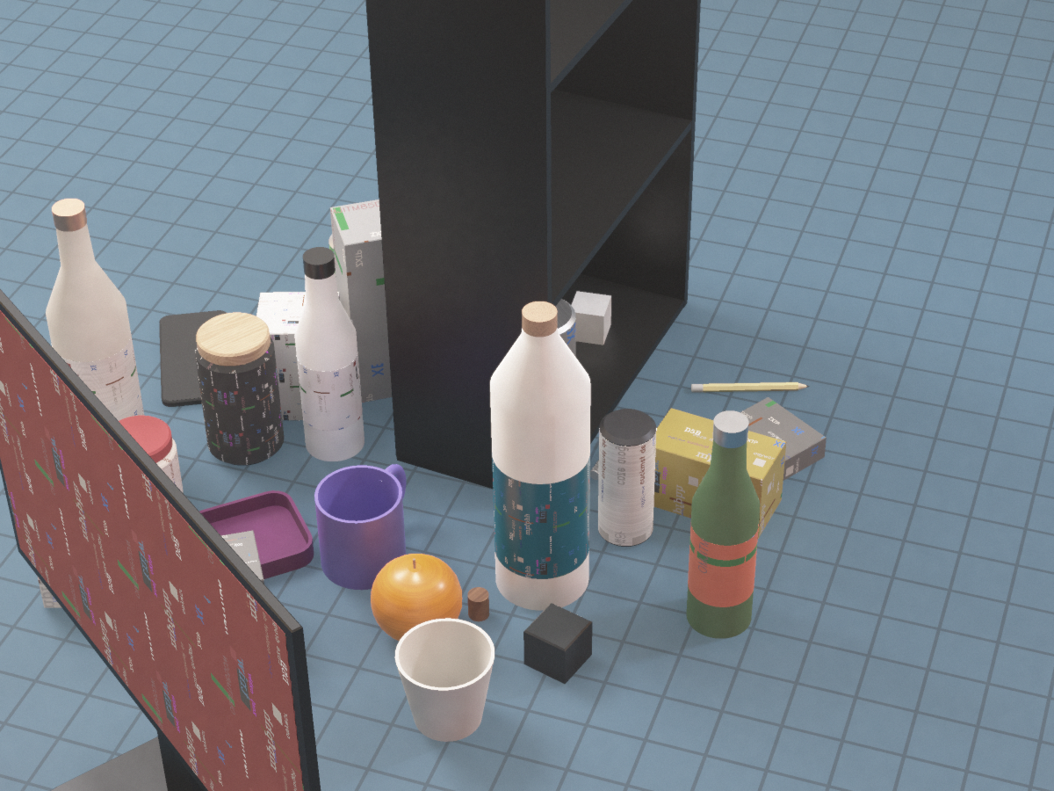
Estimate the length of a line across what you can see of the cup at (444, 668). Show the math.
Actual size ≈ 10.5 cm
Edge pixels: (444, 619), (444, 741)
Size in the image = 741 − 619 = 122 px
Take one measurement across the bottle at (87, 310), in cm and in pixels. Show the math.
Actual size ≈ 7.4 cm
Edge pixels: (47, 317), (126, 304)
Size in the image = √((126 − 47)² + (317 − 304)²) = 80 px
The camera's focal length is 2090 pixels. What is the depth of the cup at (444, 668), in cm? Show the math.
Distance = focal length × actual size / size in the image = 2090 × 10.5 / 122 = 179.9 cm
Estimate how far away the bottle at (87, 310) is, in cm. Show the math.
Distance = focal length × actual size / size in the image = 2090 × 7.4 / 80 = 193.3 cm
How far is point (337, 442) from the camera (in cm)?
209.7
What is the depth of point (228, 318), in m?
2.064
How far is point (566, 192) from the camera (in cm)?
205.8
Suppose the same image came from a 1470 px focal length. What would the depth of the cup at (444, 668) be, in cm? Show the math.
Distance = focal length × actual size / size in the image = 1470 × 10.5 / 122 = 126.5 cm
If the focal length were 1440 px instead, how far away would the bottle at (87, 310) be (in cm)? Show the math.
Distance = focal length × actual size / size in the image = 1440 × 7.4 / 80 = 133.2 cm
